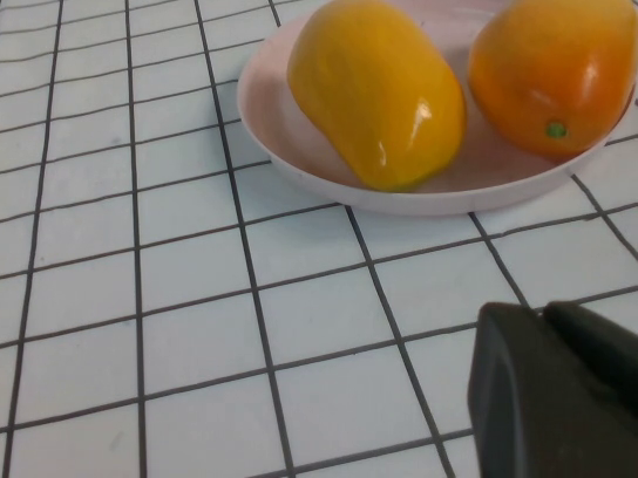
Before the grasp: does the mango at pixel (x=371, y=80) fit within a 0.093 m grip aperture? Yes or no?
yes
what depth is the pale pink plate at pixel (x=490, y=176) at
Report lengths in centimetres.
31.1 cm
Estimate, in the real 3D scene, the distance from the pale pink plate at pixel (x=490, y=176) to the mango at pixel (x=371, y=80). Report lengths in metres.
0.070 m
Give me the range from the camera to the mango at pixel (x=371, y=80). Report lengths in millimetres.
291 mm
